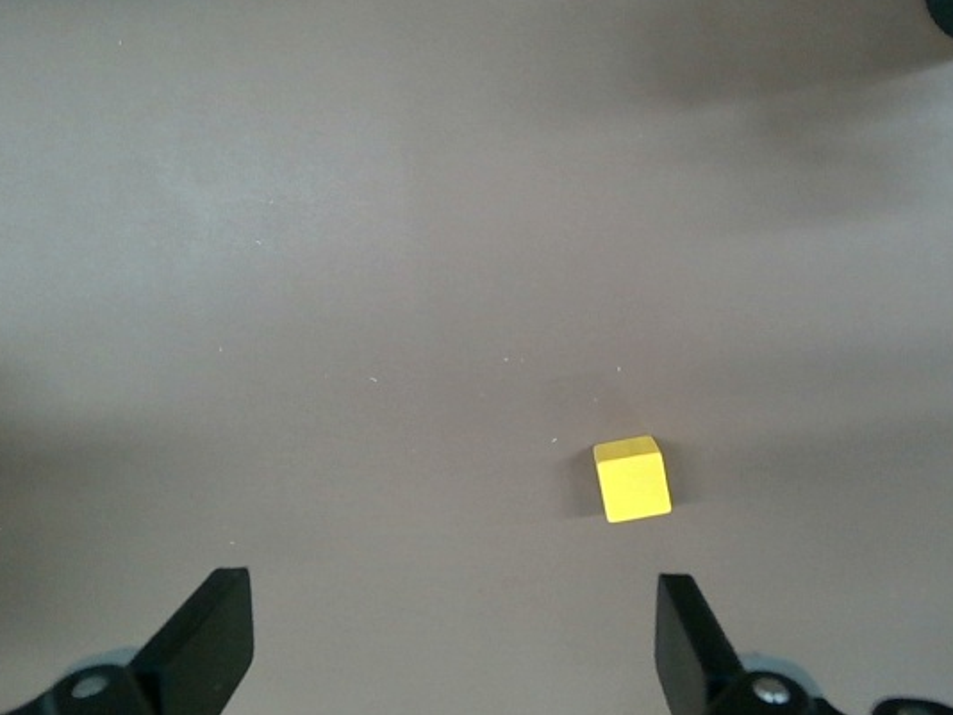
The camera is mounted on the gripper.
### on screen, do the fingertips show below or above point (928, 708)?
Above.

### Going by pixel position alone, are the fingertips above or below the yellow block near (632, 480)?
Below.

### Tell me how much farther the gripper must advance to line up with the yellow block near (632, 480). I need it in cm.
34.8 centimeters.

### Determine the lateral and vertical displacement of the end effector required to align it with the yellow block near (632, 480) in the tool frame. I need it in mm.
Right: 109 millimeters and down: 87 millimeters.

